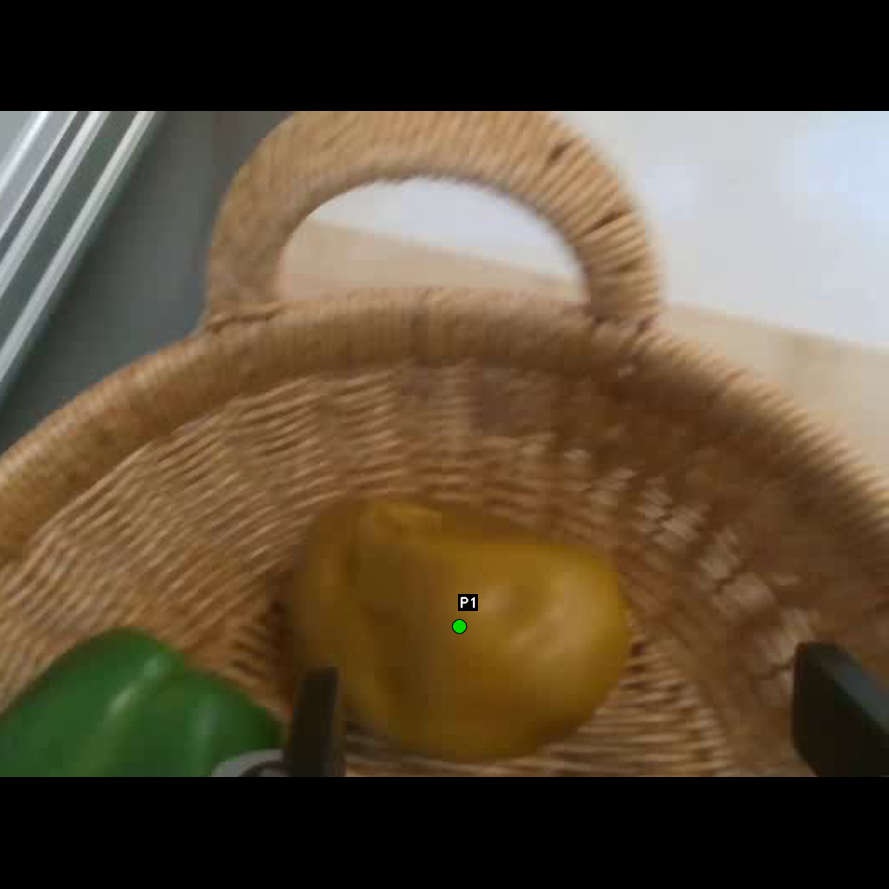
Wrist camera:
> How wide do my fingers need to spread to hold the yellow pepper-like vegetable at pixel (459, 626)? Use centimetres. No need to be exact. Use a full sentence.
From the image, the width of the yellow pepper-like vegetable at pixel (459, 626) is estimated at 6 cm.
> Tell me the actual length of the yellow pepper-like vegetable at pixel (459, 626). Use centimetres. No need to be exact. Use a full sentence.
The true length of the yellow pepper-like vegetable at pixel (459, 626), not its pixel size, is 9 cm.
